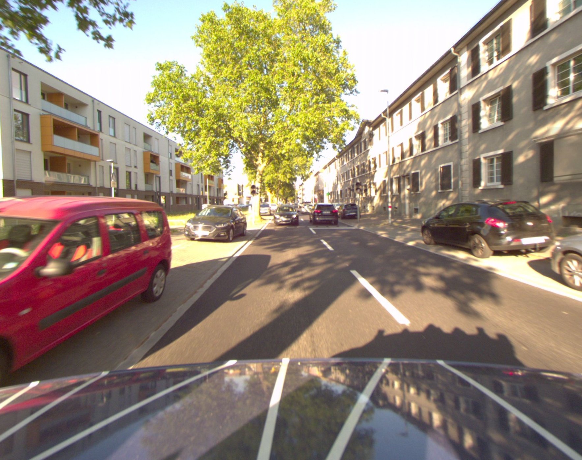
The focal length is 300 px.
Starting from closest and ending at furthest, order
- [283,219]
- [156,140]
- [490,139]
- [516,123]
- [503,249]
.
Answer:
[503,249] < [516,123] < [490,139] < [283,219] < [156,140]

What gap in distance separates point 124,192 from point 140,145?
307 inches

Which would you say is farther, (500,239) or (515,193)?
(515,193)

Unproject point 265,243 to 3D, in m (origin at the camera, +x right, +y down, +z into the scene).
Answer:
(-1.11, 0.56, 12.96)

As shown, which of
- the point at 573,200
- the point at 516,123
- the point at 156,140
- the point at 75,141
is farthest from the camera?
the point at 156,140

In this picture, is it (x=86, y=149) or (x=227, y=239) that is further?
(x=86, y=149)

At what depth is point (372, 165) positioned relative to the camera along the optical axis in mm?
34415

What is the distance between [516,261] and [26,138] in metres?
30.9

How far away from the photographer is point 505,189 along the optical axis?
13.4 m

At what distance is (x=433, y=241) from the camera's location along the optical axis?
1011 centimetres

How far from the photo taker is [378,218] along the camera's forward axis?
88.1 ft

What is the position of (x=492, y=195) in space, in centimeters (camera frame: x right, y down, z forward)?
(953, -167, 1434)

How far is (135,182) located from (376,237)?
35.0m

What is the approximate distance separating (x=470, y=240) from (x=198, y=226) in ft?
29.6

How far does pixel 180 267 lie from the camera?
26.1 feet

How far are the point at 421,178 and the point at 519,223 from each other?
1562 centimetres

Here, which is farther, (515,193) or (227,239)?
(515,193)

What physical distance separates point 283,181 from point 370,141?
4203 cm

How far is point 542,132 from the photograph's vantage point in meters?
11.3

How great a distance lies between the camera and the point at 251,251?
36.1 ft

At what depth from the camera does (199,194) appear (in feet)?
219

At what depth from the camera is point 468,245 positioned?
8.30 meters

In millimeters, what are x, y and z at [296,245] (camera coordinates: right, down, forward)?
(190, 606, 12195)
